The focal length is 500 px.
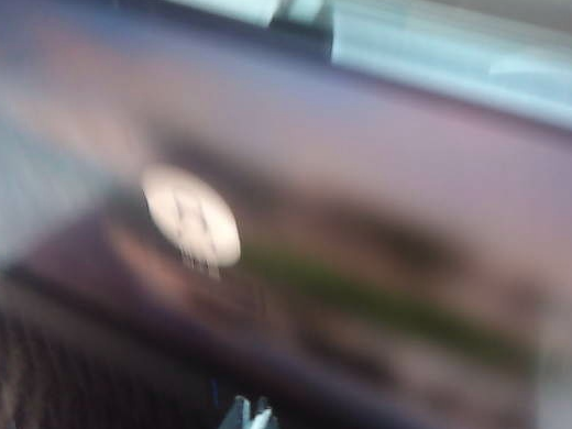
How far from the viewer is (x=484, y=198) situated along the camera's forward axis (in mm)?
110

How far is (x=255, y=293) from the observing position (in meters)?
0.201

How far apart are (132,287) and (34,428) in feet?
0.373

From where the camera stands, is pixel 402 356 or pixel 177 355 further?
pixel 177 355

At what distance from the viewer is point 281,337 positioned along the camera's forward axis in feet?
0.725

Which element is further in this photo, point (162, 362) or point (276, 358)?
point (162, 362)

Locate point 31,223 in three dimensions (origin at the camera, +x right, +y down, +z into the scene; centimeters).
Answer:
(-12.7, 0.5, 25.4)

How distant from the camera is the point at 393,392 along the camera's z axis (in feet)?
0.695

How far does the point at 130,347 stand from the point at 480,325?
8.99 inches

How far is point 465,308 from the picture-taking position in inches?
5.68

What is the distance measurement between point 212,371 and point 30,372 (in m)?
0.112

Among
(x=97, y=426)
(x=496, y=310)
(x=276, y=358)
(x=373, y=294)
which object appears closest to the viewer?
(x=496, y=310)

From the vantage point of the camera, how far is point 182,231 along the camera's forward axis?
0.620ft

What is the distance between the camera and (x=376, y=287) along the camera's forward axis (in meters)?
0.158

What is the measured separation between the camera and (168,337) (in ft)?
0.983

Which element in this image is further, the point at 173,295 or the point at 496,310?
the point at 173,295

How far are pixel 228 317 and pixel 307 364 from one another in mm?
42

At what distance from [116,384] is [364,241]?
22.2 cm

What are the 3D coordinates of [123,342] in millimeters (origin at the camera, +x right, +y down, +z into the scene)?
(-100, 79, 312)

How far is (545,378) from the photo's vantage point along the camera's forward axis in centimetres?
15.5

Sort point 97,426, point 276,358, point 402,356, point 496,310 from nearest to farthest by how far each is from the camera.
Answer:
1. point 496,310
2. point 402,356
3. point 276,358
4. point 97,426

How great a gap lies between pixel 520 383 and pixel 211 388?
18.5 centimetres

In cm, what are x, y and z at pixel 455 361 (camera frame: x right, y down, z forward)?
(5.8, 5.0, 17.1)
